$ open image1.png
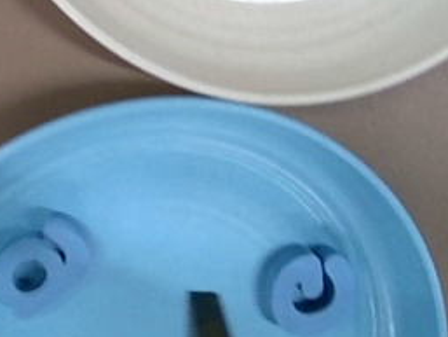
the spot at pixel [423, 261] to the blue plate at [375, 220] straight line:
19 millimeters
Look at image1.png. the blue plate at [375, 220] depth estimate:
238 millimeters
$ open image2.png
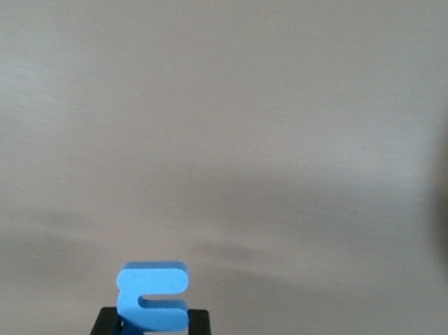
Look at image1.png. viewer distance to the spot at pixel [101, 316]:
235 millimeters
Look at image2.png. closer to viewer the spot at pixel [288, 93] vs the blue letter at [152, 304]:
the blue letter at [152, 304]
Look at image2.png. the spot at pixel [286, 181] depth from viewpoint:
244 millimeters
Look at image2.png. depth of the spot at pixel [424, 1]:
249 millimeters
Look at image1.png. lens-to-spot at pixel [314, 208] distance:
241 millimeters
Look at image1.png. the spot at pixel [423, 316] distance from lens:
248 millimeters
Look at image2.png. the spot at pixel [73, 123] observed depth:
225 millimeters
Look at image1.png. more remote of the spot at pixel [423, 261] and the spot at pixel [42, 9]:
the spot at pixel [423, 261]
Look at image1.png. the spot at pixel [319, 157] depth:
225 millimeters
